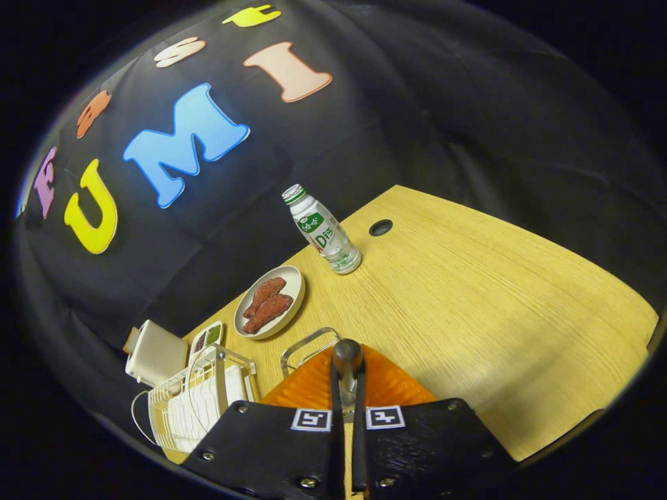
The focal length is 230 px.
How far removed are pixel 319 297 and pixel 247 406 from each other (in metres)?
0.33

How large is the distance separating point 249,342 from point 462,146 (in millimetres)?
801

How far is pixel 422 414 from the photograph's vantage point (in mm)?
56

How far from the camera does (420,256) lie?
0.34 metres

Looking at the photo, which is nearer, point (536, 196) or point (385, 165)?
point (536, 196)

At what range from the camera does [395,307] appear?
285mm

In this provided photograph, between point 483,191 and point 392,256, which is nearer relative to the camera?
point 392,256

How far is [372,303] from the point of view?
31.5 centimetres

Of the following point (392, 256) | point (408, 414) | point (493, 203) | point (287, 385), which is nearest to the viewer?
point (408, 414)

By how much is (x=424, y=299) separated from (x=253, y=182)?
1.722ft

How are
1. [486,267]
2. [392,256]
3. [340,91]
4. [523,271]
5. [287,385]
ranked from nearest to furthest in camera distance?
[287,385] → [523,271] → [486,267] → [392,256] → [340,91]

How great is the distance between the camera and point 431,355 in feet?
0.66

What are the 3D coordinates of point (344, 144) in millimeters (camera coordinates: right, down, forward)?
(25, -334, 567)

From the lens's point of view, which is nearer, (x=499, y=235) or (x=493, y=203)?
(x=499, y=235)

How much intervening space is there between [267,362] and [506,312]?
356 millimetres

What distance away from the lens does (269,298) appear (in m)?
0.45

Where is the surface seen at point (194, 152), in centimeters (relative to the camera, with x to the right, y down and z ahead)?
(-38.1, -30.6, 48.1)

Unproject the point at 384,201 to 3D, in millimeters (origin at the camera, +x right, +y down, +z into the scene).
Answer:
(133, -148, 580)

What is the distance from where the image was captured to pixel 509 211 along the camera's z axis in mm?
515

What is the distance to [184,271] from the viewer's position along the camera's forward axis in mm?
602

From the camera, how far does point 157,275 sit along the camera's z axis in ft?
1.89

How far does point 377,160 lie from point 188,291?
0.75 meters

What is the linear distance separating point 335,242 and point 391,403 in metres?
0.30
